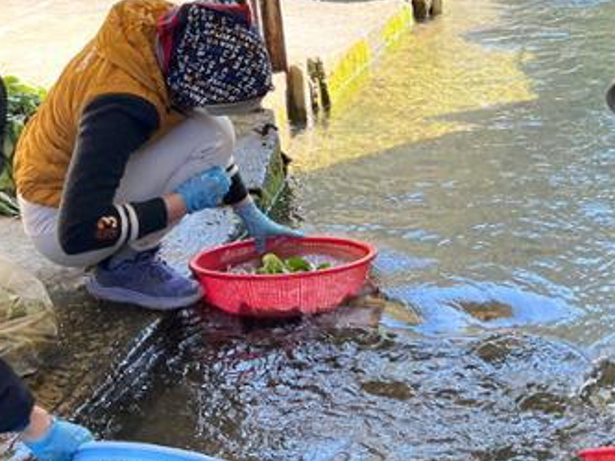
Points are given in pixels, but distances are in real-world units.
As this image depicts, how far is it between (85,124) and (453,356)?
55.7 inches

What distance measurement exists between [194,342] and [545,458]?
135cm

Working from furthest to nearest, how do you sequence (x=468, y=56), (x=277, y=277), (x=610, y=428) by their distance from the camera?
(x=468, y=56)
(x=277, y=277)
(x=610, y=428)

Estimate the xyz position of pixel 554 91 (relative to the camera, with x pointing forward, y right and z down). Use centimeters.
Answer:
(657, 155, -87)

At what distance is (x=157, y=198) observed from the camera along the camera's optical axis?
3.72 m

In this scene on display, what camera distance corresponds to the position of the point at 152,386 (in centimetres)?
352

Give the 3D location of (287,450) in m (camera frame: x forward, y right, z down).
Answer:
(3.11, -0.06, 0.64)

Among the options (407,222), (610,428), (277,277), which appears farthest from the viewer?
(407,222)

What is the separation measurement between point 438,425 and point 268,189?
210 centimetres

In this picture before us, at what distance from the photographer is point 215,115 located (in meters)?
3.64

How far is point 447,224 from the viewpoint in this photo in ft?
15.7

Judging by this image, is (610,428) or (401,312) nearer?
(610,428)

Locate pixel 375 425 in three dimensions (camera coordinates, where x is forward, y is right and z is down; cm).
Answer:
(319, 21, 58)

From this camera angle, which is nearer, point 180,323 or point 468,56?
point 180,323

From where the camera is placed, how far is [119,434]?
327cm

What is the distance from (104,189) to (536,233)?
205 cm

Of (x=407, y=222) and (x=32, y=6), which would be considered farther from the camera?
(x=32, y=6)

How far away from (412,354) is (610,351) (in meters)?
0.67

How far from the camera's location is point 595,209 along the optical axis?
4.84m

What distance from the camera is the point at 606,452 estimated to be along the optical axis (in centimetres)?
259

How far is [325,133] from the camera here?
20.0 feet

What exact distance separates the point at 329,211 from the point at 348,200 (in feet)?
0.46

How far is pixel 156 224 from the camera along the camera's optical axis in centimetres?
365
